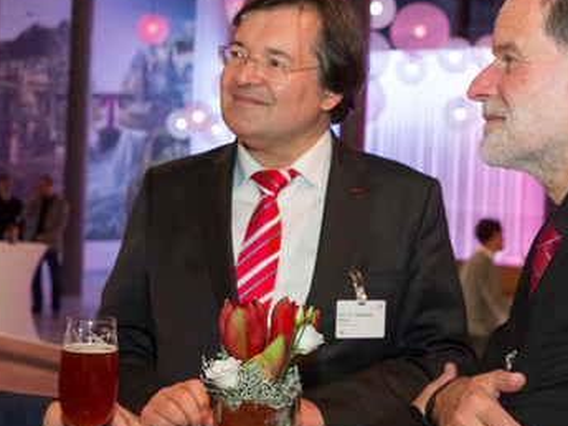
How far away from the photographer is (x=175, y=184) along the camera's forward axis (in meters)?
2.47

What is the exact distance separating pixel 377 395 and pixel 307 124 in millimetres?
570

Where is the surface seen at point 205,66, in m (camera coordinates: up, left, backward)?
(2.23, 1.20, -17.78)

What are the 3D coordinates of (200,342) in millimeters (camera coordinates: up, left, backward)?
(-255, 164, -2302)

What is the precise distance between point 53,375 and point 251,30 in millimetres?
6502

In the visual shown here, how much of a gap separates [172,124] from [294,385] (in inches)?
466

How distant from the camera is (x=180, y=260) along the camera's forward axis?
7.76ft

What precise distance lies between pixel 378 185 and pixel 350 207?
0.28 feet

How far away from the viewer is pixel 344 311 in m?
2.22

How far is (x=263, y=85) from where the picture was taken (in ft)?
7.60

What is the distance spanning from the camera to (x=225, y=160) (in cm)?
244

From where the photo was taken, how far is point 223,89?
92.1 inches

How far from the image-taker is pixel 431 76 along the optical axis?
1651 centimetres

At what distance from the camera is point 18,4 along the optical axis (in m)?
15.4

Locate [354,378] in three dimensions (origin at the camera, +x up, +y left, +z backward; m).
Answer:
(-0.31, -0.13, -2.19)

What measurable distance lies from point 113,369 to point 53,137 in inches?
577

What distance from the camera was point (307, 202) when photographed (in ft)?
7.87
